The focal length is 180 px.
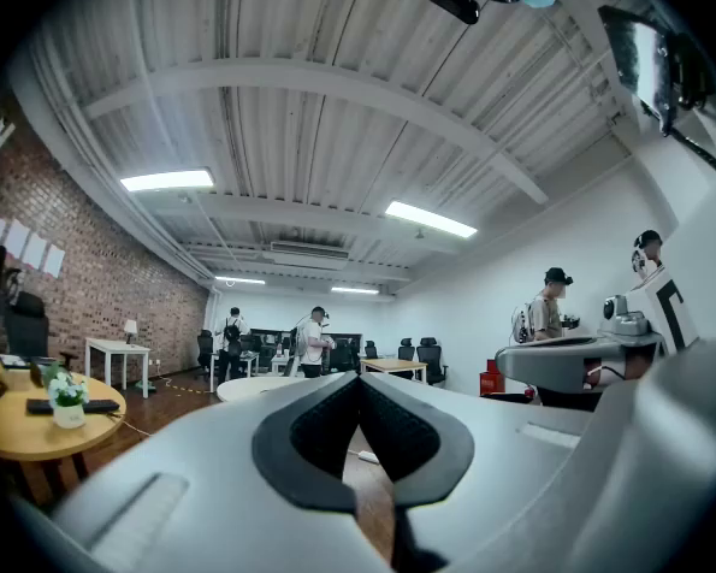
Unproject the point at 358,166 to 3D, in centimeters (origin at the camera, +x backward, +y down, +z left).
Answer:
(-183.8, -136.7, 0.3)

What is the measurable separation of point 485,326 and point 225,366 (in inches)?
179.06

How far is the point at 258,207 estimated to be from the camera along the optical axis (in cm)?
218.0

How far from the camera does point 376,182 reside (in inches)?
80.84

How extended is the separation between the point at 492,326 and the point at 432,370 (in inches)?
60.72

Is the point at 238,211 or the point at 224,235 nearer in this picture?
the point at 238,211

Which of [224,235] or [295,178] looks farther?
[224,235]

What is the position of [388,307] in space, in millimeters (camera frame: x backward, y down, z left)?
(-5734, 679, -966)

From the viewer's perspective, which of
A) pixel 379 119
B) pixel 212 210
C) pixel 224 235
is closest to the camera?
pixel 379 119

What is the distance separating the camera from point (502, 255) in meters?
2.398

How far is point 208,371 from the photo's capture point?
332.6 cm

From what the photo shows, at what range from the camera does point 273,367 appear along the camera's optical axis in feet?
9.626

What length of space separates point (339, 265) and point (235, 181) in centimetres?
239.5

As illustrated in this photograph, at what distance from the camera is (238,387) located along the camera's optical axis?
4.063 feet

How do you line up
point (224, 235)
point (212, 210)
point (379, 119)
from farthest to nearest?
point (224, 235)
point (212, 210)
point (379, 119)

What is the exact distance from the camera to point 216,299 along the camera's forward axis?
443.0 cm

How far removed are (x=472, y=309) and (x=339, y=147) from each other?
126.48 inches

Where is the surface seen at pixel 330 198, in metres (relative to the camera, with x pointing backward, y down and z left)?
(-2.328, -1.220, 0.383)

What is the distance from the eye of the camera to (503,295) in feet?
7.745

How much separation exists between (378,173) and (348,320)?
14.080ft

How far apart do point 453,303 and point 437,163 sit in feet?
8.616

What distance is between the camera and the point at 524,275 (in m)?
2.050
